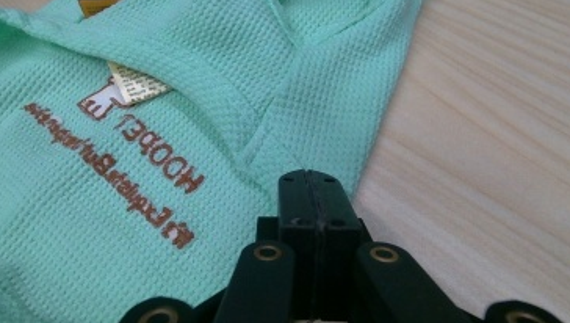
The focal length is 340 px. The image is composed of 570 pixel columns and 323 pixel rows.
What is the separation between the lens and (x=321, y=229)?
0.237 ft

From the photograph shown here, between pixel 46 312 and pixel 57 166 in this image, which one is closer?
pixel 46 312

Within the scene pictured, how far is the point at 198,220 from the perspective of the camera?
0.387 ft

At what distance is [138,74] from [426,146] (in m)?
0.121

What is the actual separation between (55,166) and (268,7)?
0.108 metres

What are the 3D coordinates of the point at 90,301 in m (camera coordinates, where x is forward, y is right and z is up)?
(0.098, -0.059, -0.042)

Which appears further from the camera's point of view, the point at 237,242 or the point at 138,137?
the point at 138,137

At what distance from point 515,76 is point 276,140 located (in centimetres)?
10.6

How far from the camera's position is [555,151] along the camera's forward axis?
12.6 centimetres

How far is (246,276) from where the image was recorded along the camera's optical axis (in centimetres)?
6.1

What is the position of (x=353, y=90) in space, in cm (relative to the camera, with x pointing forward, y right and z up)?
(12.3, 2.4, 2.5)

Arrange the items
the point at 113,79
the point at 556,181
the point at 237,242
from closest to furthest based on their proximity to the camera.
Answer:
the point at 237,242 → the point at 556,181 → the point at 113,79

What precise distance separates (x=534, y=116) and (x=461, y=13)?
5.9cm

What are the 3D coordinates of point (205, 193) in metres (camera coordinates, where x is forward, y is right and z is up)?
(0.117, -0.027, -0.011)

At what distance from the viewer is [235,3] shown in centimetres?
14.7

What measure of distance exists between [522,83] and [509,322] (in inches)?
4.69

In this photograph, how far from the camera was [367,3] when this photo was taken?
0.512ft

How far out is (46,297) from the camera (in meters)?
0.108

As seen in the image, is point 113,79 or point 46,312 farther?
point 113,79

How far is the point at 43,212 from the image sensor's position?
0.391ft

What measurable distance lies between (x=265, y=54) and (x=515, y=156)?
0.331 ft

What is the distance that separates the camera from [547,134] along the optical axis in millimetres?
130

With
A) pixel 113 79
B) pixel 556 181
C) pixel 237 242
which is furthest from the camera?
pixel 113 79
